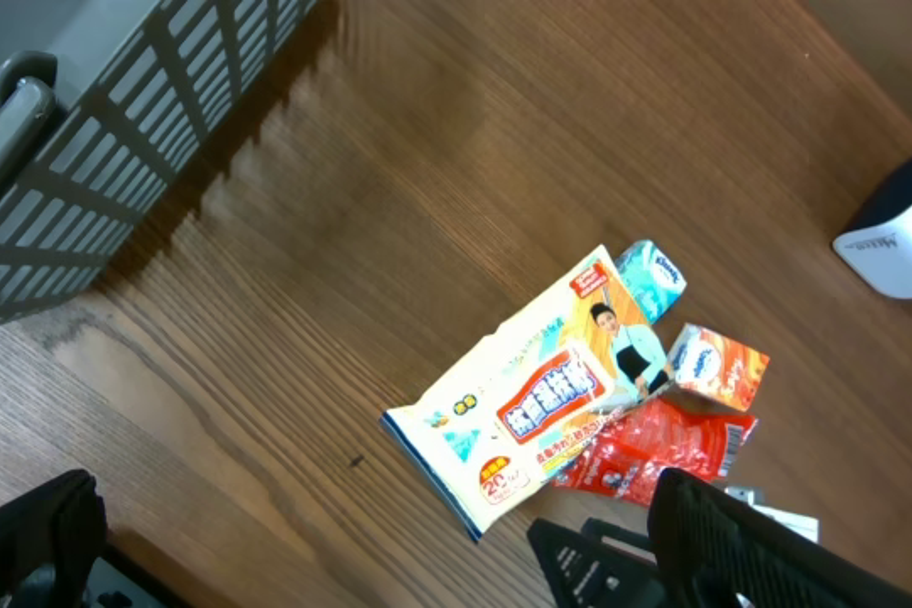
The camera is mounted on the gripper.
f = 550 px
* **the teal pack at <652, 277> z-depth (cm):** 44
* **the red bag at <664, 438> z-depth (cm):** 44
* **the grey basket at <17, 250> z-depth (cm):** 23
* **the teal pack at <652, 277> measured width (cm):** 4
